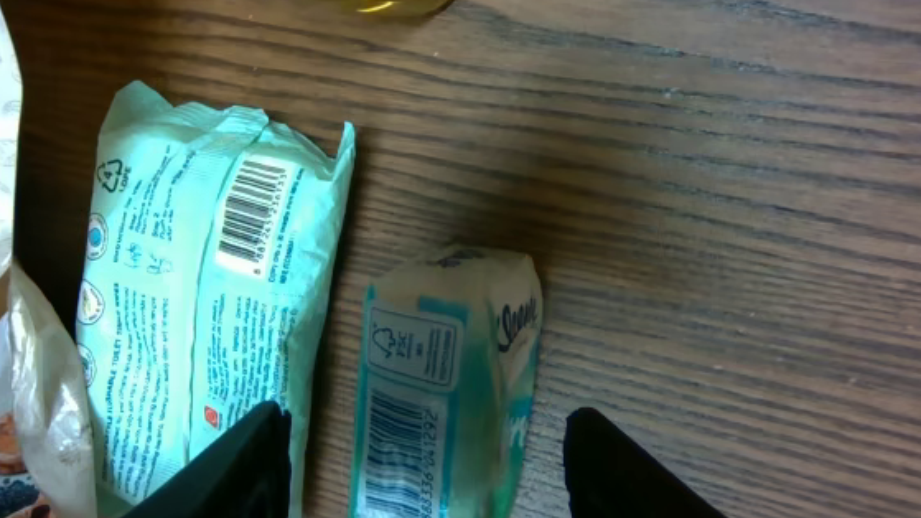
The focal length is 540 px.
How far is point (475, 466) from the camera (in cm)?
9.8
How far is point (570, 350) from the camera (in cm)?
13.9
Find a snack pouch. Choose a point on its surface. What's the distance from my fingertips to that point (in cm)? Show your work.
Where the fingertips would meet: pixel (440, 432), depth ~ 9.5 cm
Snack pouch: pixel (221, 192), depth ~ 13.3 cm
Forward = object depth - fingertip depth = 13.3 - 9.5 = 3.8 cm
Right of the fingertips ~ -5.5 cm
Down from the fingertips ~ -4.6 cm
Distance = sqrt(forward**2 + right**2 + down**2) = sqrt(3.8**2 + (-5.5)**2 + (-4.6)**2) = 8.1 cm
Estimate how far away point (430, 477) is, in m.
0.10
